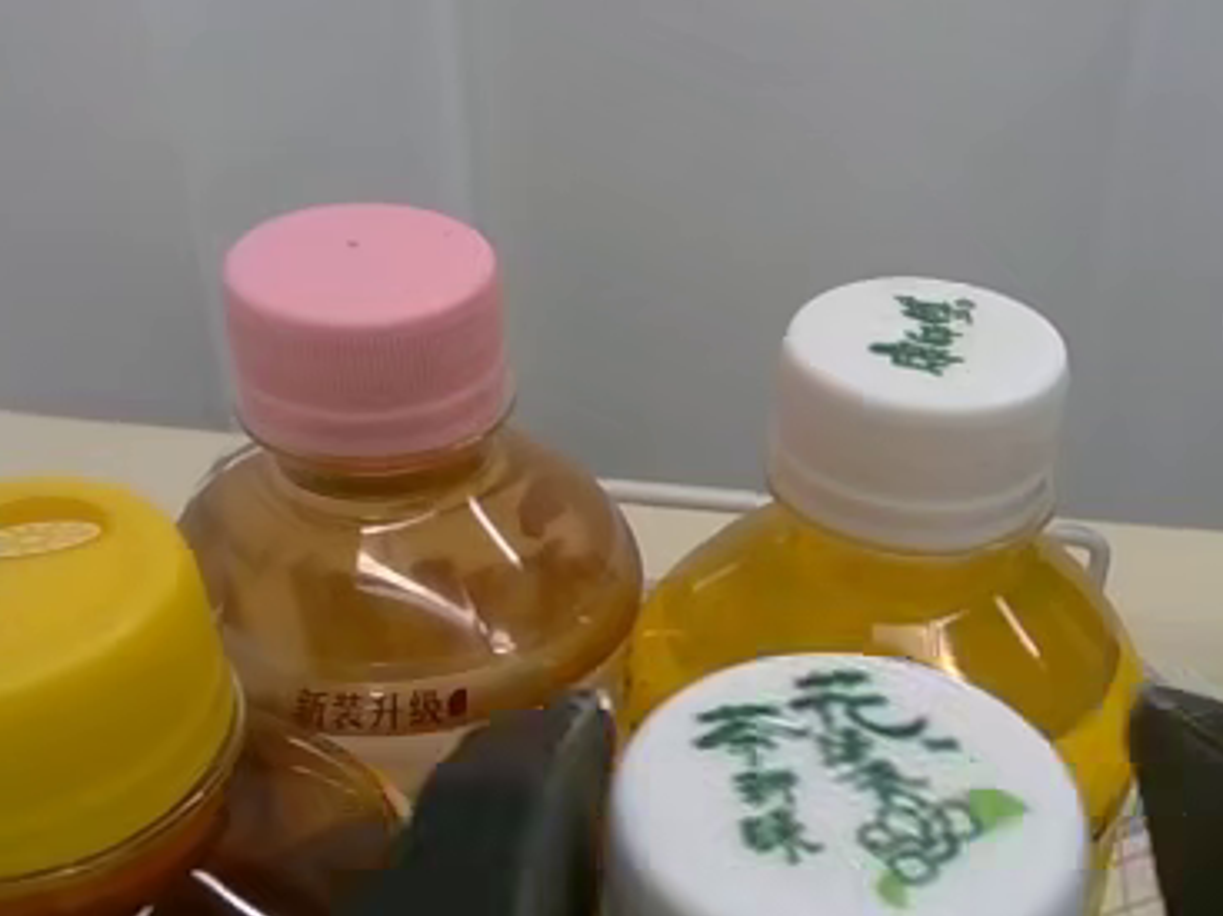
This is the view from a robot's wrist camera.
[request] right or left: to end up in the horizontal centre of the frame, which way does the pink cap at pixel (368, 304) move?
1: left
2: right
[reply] 2
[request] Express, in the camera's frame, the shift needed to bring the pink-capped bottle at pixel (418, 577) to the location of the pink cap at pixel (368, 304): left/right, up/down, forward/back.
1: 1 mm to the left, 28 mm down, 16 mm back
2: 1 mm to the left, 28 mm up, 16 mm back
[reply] 2
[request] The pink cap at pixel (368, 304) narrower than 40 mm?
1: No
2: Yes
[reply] 2
